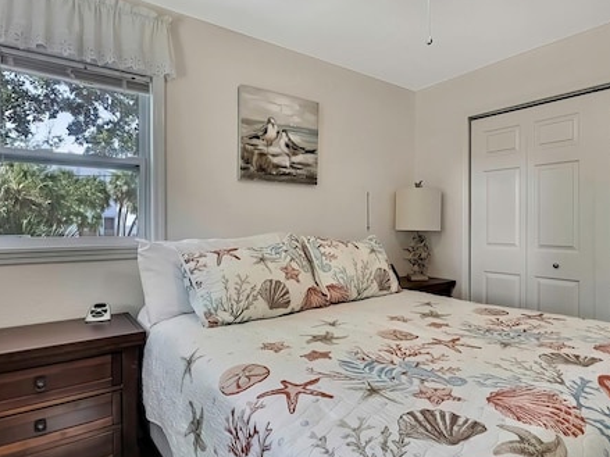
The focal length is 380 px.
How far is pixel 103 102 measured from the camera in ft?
7.21

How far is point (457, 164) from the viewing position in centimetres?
314

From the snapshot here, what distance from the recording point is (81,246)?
2.04 metres

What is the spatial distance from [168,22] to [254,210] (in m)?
1.19

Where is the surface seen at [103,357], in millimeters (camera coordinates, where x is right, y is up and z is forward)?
(-851, -555, 1720)

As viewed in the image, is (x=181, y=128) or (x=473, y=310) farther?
(x=181, y=128)

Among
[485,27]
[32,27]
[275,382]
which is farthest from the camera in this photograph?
[485,27]

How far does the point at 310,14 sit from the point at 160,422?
2.27 meters

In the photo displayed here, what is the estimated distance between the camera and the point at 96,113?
2177 millimetres

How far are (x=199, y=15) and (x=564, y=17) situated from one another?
221cm

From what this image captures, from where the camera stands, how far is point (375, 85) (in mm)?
3239

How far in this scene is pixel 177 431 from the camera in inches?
55.3

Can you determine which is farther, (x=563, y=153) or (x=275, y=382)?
(x=563, y=153)

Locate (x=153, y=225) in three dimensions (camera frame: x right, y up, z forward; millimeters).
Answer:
(-839, 14, 2241)

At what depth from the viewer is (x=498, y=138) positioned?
9.35 feet

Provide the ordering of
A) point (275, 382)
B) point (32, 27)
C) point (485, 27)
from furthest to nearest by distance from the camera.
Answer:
point (485, 27)
point (32, 27)
point (275, 382)

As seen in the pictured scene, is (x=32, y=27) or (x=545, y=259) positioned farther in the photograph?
(x=545, y=259)

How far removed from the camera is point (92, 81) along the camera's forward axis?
7.02 ft

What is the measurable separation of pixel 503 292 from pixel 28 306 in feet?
9.80

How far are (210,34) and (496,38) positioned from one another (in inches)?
73.9

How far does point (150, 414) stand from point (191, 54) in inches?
77.4

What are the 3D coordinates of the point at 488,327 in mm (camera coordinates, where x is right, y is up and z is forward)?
(814, -436, 1605)

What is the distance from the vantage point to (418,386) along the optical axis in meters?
1.00
